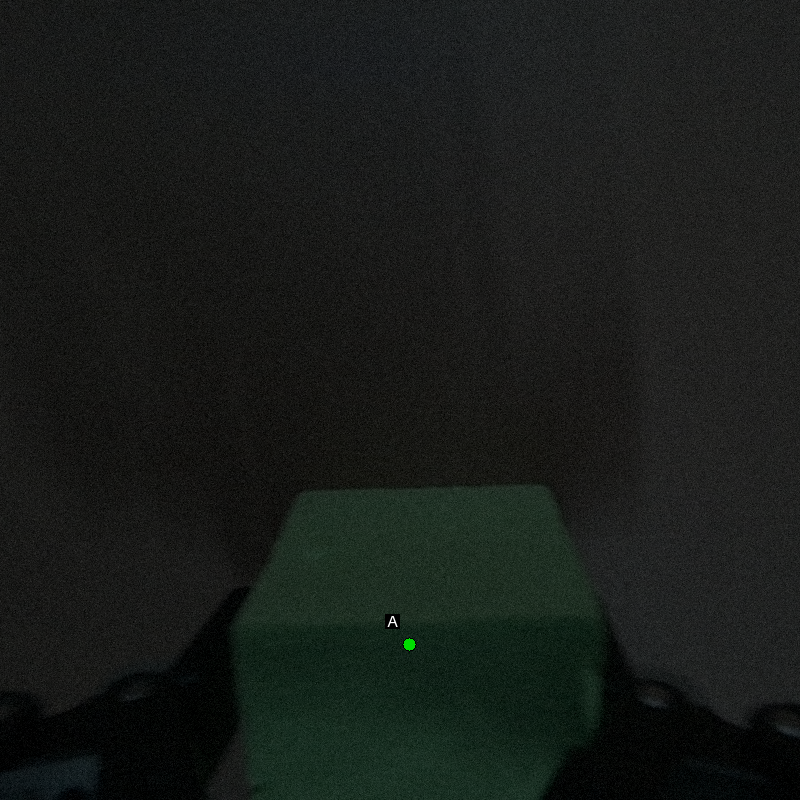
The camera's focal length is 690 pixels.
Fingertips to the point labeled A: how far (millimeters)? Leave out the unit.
63

